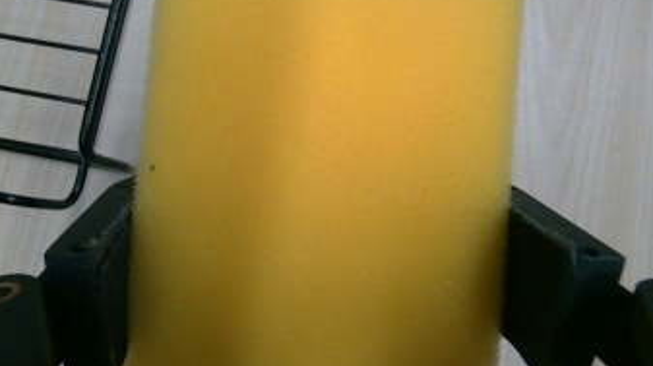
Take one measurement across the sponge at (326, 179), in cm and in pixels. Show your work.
True span ≈ 6.7 cm
Opposite edges: (137, 166), (506, 192)
Span in the image = √((506 − 137)² + (192 − 166)²) = 370 px
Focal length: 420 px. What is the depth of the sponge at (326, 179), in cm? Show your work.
Depth = focal length × true span / span in the image = 420 × 6.7 / 370 = 7.6 cm
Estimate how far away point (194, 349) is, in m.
0.073
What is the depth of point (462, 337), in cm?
7.5
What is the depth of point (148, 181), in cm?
7.3
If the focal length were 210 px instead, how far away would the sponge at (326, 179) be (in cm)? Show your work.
Depth = focal length × true span / span in the image = 210 × 6.7 / 370 = 3.8 cm
